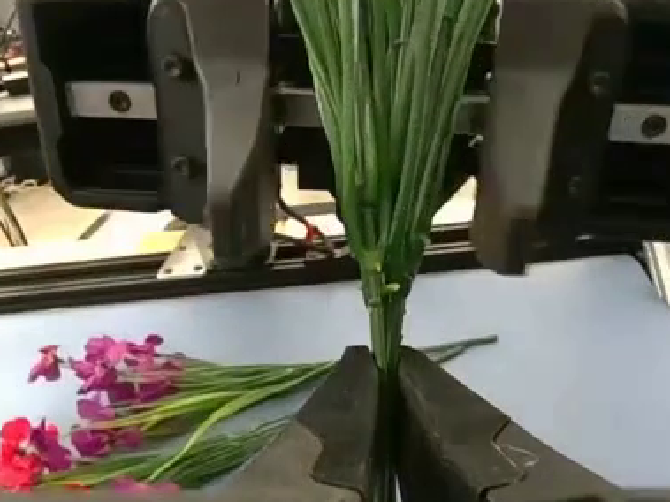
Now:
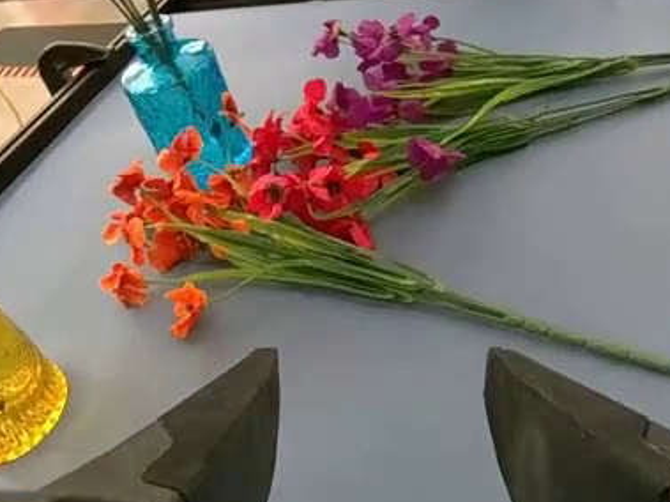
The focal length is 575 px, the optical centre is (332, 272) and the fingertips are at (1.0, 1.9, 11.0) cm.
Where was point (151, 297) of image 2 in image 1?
out of view
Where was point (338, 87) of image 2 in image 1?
[42, 425]
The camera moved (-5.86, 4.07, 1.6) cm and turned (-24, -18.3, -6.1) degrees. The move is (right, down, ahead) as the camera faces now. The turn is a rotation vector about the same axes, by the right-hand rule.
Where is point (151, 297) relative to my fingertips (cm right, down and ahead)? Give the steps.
Match in image 1: out of view, so can't triangulate
Depth by eye ≈ 34.3 cm
Right of the camera = (x - centre x) · depth / focal length = (151 - 332) · 34.3 / 575 = -10.8 cm
Down from the camera = (y - centre y) · depth / focal length = (297 - 272) · 34.3 / 575 = 1.5 cm
Offset = (right, down, depth) - fingertips = (-10.8, 1.5, 34.3) - (1.0, 1.9, 11.0) = (-11.8, -0.4, 23.3) cm
Between the fingers? no
